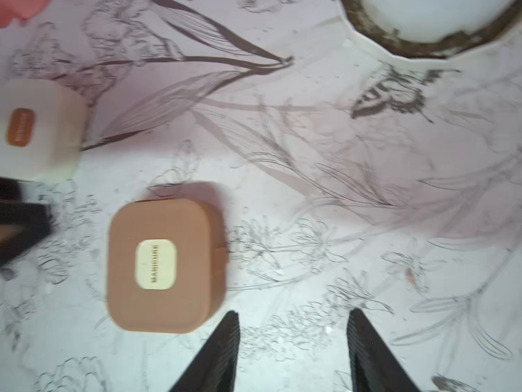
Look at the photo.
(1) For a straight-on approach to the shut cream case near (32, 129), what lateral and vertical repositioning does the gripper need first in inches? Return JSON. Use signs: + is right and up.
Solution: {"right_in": -11.4, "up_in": 1.2}
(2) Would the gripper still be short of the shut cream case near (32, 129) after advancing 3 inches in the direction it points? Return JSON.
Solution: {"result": true}
